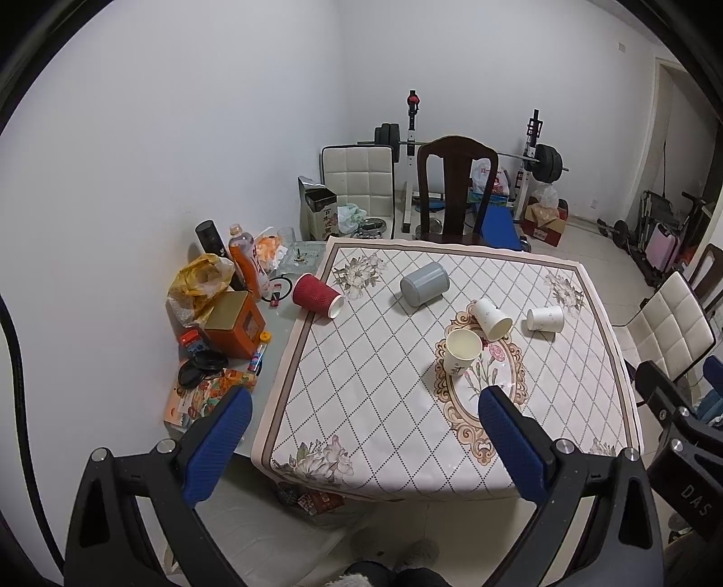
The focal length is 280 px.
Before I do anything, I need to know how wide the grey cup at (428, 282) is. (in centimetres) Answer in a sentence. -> The real width of the grey cup at (428, 282) is roughly 7.5 centimetres.
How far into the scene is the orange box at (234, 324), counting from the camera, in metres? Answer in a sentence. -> Measured from the camera, the orange box at (234, 324) is 0.526 metres away.
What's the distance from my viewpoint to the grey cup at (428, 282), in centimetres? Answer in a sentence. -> The grey cup at (428, 282) is at a depth of 63.1 centimetres.
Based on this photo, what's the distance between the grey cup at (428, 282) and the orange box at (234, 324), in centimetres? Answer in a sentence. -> Between the grey cup at (428, 282) and the orange box at (234, 324), the distance is 43.7 centimetres.
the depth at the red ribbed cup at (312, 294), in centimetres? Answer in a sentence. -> The red ribbed cup at (312, 294) lies at roughly 63.2 centimetres from the camera.
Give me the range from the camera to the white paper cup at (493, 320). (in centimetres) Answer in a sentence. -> The distance from the camera to the white paper cup at (493, 320) is 55.6 centimetres.
